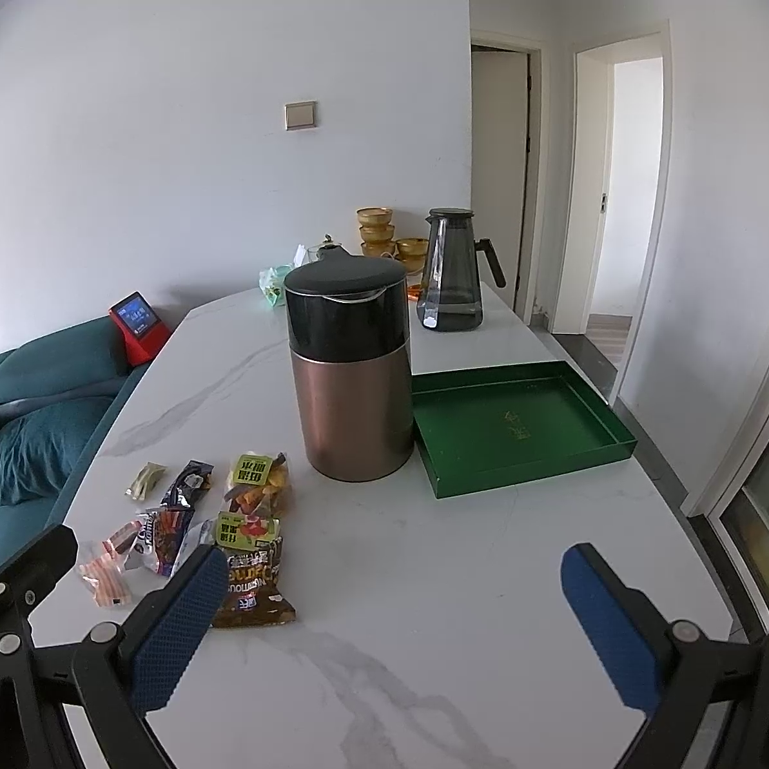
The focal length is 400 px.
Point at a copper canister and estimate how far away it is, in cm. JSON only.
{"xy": [347, 303], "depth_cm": 34.8}
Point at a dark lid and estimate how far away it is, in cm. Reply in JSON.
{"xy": [336, 274], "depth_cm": 36.7}
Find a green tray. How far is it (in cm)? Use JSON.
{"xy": [490, 426], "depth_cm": 55.6}
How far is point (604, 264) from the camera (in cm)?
229.2
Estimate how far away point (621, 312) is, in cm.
257.6
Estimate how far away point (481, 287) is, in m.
1.01
